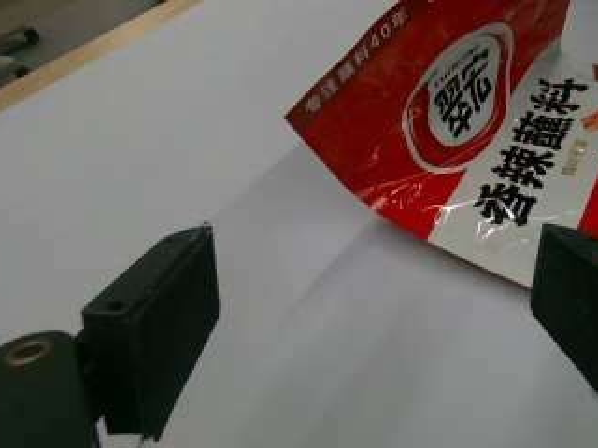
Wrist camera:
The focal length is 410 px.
sensor-to-red sauce packet at (535, 140) distance ... 0.217m
the red sauce packet at (535, 140) distance from the point at (518, 238) ... 0.066m
the point at (436, 292) z distance from camera ... 0.190m
